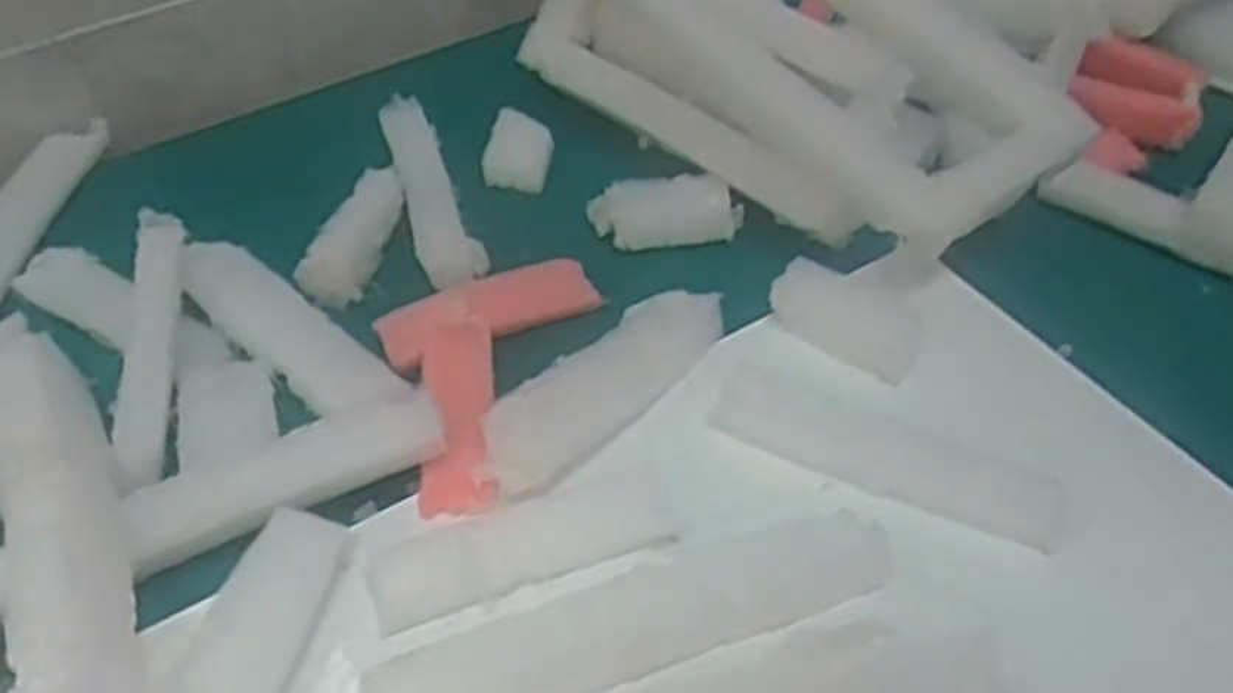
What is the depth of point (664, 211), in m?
0.53
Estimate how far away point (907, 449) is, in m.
0.42
